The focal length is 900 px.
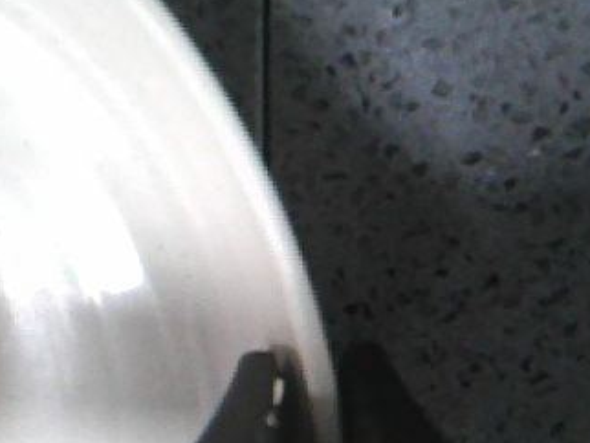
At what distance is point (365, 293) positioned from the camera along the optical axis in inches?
5.34

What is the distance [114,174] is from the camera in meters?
0.129

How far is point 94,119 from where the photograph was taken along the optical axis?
5.02 inches

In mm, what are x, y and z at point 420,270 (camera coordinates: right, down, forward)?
(19, 7, 134)

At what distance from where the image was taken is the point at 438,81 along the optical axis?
0.128 meters

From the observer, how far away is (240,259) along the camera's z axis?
0.399 ft

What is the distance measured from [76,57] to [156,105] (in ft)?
0.047

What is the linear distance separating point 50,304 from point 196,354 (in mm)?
24

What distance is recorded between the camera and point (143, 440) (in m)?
0.137

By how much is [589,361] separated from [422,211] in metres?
0.032

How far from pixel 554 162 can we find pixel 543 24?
1.9cm

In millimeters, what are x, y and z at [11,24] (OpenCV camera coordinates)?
(-40, -28, 127)

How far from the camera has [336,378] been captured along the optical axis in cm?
11.3

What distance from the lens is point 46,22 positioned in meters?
0.124

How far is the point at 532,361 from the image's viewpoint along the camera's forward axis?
0.134 metres

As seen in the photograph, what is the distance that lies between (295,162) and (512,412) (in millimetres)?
49

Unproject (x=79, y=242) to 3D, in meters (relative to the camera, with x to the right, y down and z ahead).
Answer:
(-0.032, 0.003, 0.134)
